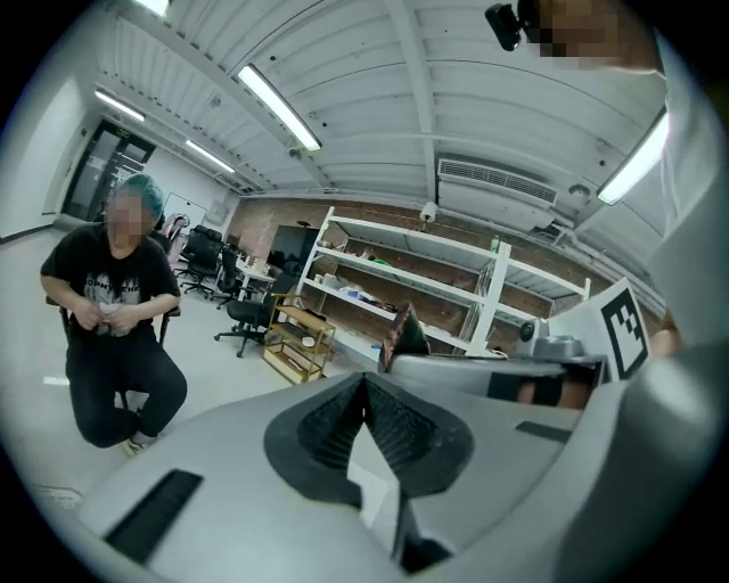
Camera-to-point at <231, 339> range? -> Measured from the camera, the point at <231, 339> is 177 centimetres away.
What distance is the point at <216, 379> from the camera at? -> The camera sees the point at <216, 379> at a depth of 110 centimetres.
I need to know which is nearer the camera, the point at <211, 335> or the point at <388, 165>. -> The nearer to the camera, of the point at <211, 335> and the point at <388, 165>, is the point at <211, 335>.
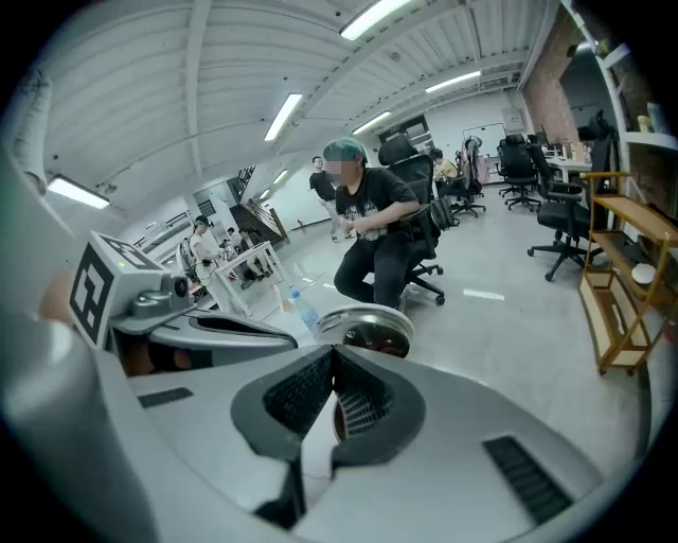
Camera-to-point at <257, 145> range? -> Measured from the camera, the point at <257, 145> is 305 centimetres away.
What distance is the point at <274, 136> from the camera at? -> The camera sees the point at <274, 136> at a depth of 231 centimetres.
I need to know which is nearer the camera, the point at <440, 186> or the point at <479, 336>. -> The nearer to the camera, of the point at <440, 186> and the point at <479, 336>, is the point at <479, 336>.
